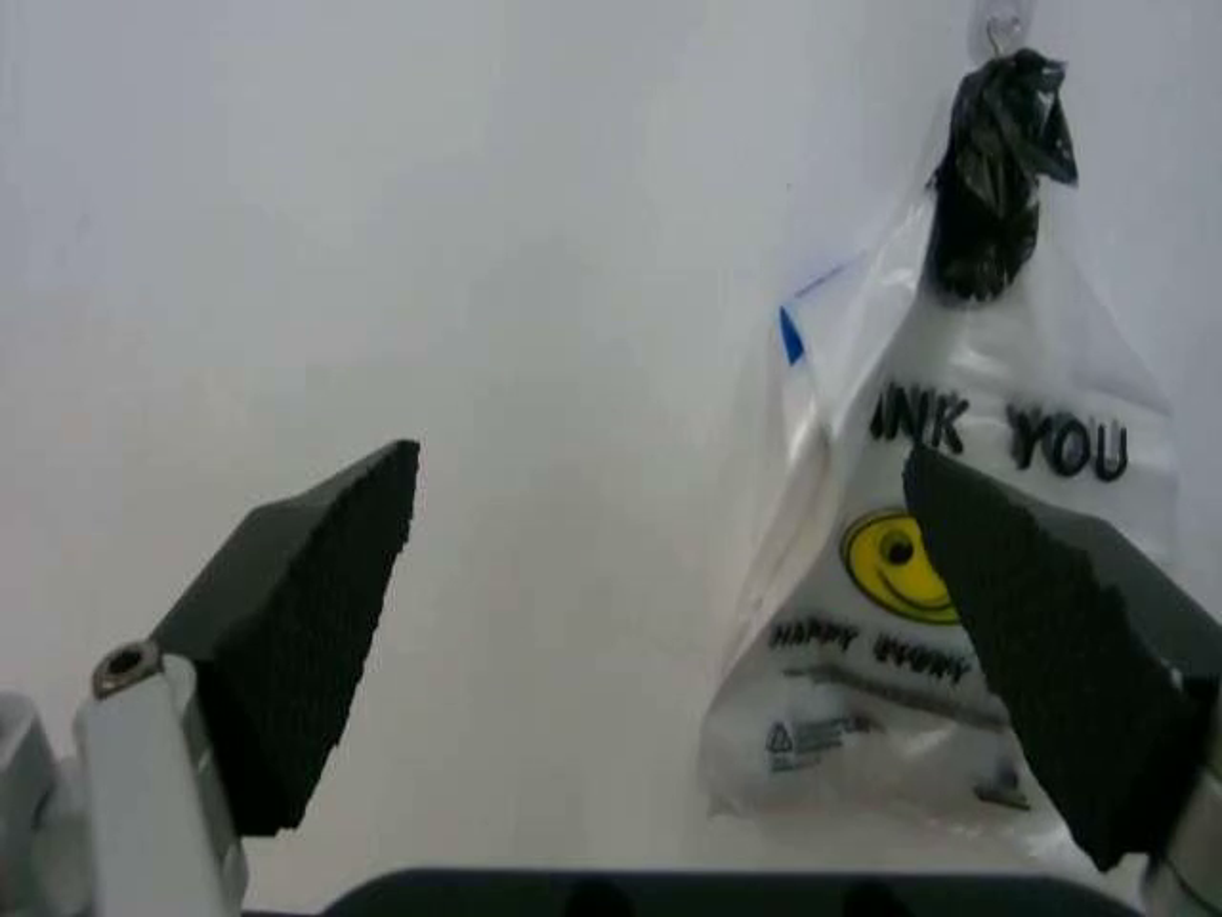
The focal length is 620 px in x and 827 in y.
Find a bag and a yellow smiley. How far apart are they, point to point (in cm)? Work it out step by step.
Bag: pixel (854, 696), depth: about 50.5 cm
Yellow smiley: pixel (884, 554), depth: about 47.7 cm
Offset in the image plane: about 9.1 cm
Depth offset = 50.5 - 47.7 = 2.8 cm
Total distance = sqrt(offset in the image plane^2 + depth offset^2) = sqrt(9.1^2 + 2.8^2) = 9.5 cm
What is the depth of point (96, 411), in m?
0.449
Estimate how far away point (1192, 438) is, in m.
0.475
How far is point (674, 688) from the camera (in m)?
0.513
